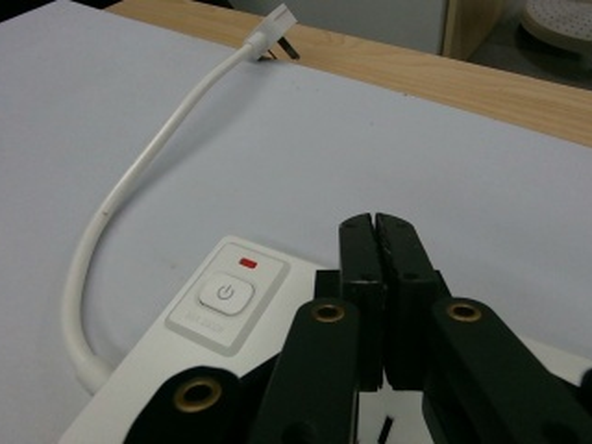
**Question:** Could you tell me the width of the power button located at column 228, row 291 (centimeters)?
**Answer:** The true width of the power button located at column 228, row 291 is 1.2 centimeters.

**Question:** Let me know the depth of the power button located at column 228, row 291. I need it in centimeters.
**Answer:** Along the camera's viewing axis, the power button located at column 228, row 291 is 13.7 centimeters out.

